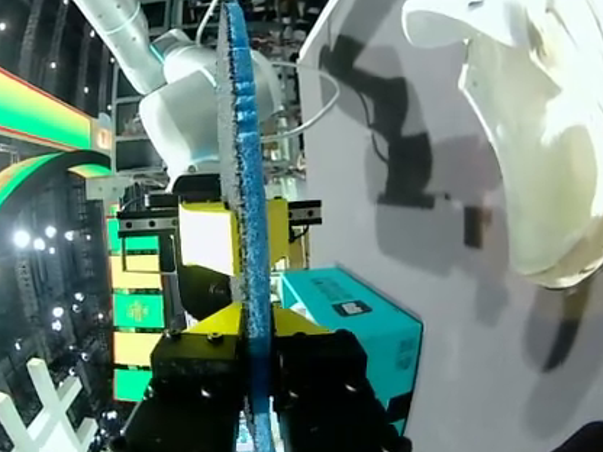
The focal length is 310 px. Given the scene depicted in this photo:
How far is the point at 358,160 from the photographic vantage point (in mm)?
582

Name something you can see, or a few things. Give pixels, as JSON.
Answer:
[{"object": "blue-edged insole", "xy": [239, 135]}]

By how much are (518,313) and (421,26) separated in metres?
0.268

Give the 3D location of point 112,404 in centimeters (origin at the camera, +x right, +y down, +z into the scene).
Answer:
(-421.1, 437.2, 526.5)

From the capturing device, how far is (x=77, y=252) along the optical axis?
16.982 feet

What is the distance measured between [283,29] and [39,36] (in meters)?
4.728

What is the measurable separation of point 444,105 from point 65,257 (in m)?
6.656

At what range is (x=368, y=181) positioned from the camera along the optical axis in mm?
551

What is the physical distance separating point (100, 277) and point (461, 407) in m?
7.425

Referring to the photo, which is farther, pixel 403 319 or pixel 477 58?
pixel 403 319

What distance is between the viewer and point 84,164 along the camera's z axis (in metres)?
4.602

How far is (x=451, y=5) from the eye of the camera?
0.309ft

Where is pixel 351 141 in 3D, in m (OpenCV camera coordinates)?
(0.104, -0.171, 0.607)

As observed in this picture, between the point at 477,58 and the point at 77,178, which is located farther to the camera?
the point at 77,178

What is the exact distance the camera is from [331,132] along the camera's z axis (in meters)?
0.716

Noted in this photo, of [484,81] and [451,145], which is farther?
[451,145]

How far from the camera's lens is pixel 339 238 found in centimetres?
72.2

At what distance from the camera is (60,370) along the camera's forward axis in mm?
4178
